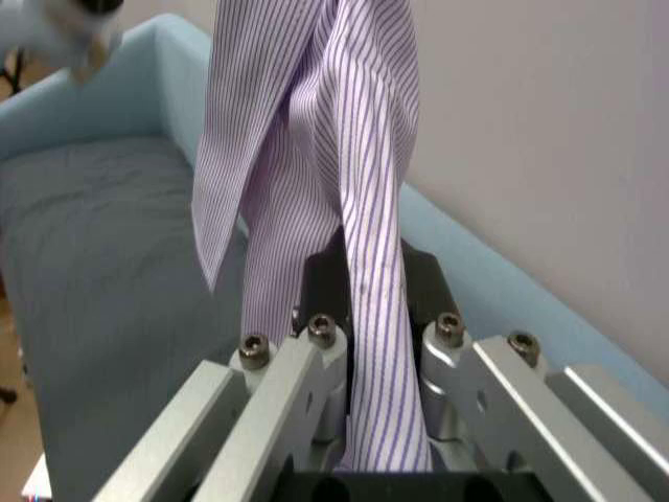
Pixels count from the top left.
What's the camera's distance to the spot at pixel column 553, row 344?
Roughly 546 mm.
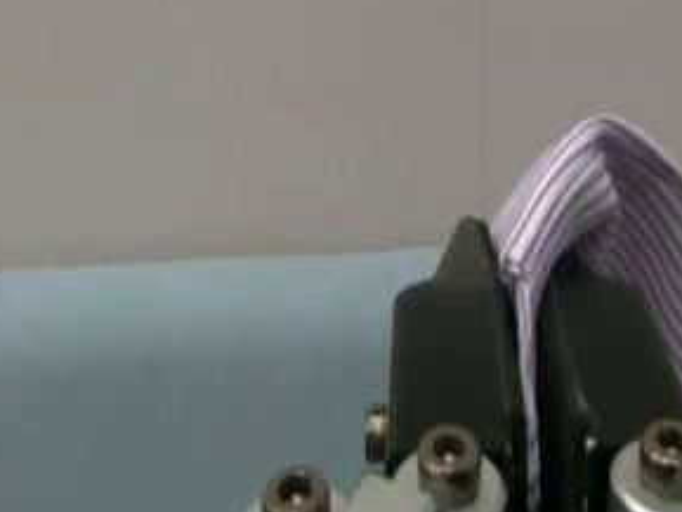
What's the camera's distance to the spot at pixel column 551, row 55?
Roughly 628 mm.
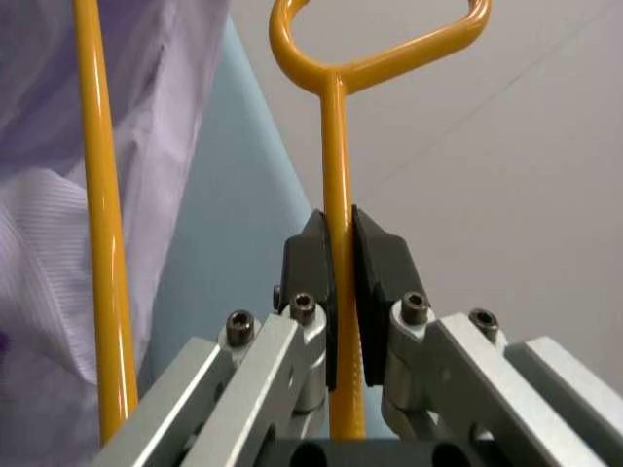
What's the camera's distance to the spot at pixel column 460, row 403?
Roughly 69 mm.
